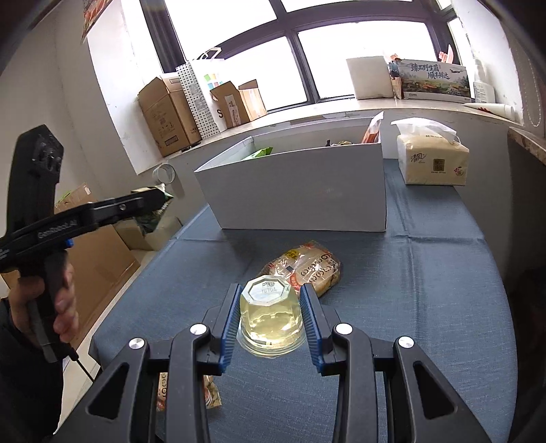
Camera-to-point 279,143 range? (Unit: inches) 17.2
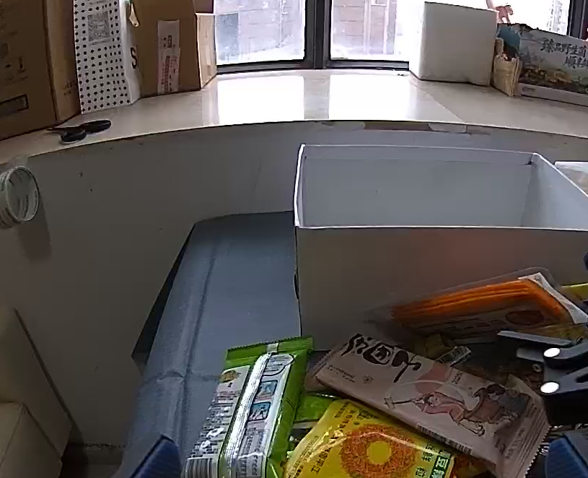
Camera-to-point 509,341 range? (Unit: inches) 8.5
